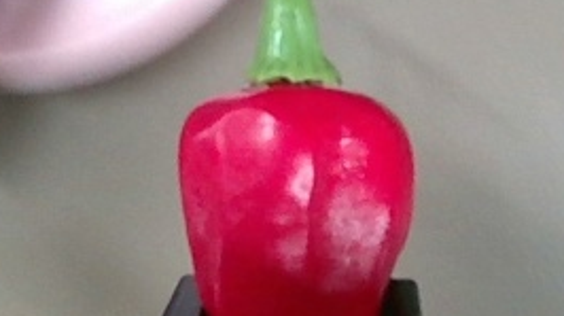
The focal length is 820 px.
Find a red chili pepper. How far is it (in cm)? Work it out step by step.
Pixel: (293, 251)
Edge pixels: (181, 197), (414, 197)
Size in the image = 414 − 181 = 233 px
Real size ≈ 4.0 cm
Distance = focal length × real size / size in the image = 820 × 4.0 / 233 = 14.1 cm
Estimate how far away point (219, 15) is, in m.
0.302
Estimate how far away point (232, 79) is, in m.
0.303
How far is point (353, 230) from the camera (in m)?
0.133
